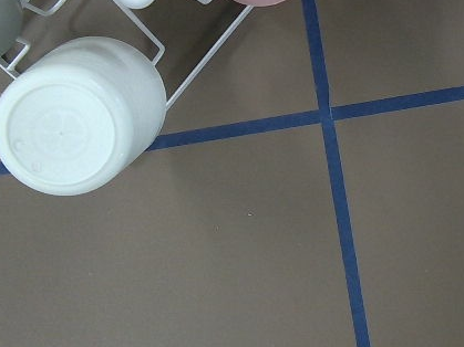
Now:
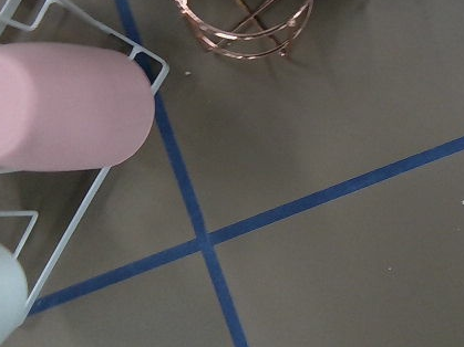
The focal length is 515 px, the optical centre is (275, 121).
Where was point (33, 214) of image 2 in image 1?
[161, 48]
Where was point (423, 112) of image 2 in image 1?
out of view
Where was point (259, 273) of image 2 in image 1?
[375, 157]
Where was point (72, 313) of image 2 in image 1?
[179, 159]
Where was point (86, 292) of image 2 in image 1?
[197, 141]
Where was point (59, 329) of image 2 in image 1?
[163, 173]
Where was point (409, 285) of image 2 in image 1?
out of view
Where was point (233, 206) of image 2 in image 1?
[362, 84]
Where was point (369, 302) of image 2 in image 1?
out of view
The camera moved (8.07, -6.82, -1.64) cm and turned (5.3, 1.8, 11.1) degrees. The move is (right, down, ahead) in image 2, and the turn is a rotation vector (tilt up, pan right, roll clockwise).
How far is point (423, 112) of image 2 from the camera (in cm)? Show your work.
Match in image 1: out of view, so can't triangulate
Depth: about 40.2 cm
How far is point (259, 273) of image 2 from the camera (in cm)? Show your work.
Match in image 1: (375, 157)
Lens distortion: small
With the camera's turn undone = (375, 157) rotated by (-5.3, -1.8, -11.1) degrees = (369, 186)
Shift in x = 369 - 259 = 110 px
Pixels from centre = 369 - 275 = 94 px
Depth = (focal length * move right - pixels from centre * move ahead) / shift = (515 * 8.07 - 94 * (-1.64)) / 110 = (4156.05 - (-154.16)) / 110 = 4310.21 / 110 = 39.2 cm
